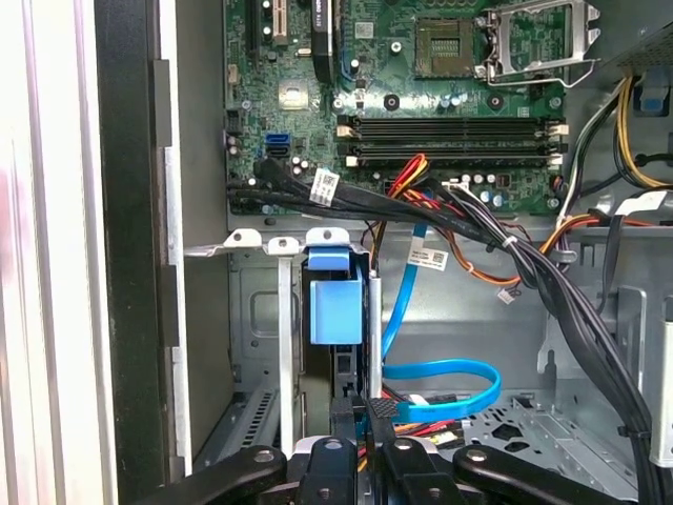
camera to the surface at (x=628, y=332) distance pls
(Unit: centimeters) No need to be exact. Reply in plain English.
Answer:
Seen from the camera, the surface at (x=628, y=332) lies at a depth of 23 cm.
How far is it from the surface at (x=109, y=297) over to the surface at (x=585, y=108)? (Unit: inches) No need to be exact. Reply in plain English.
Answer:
The surface at (x=585, y=108) lies at a distance from the surface at (x=109, y=297) of about 13 in.
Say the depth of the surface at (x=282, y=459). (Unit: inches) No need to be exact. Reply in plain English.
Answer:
From the lens, the surface at (x=282, y=459) is about 4 in away.
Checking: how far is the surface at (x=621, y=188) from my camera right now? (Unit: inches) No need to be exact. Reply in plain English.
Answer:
The z-distance from the camera to the surface at (x=621, y=188) is 12 in.
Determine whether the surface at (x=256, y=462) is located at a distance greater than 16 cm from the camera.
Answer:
no
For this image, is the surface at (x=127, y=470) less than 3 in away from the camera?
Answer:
no
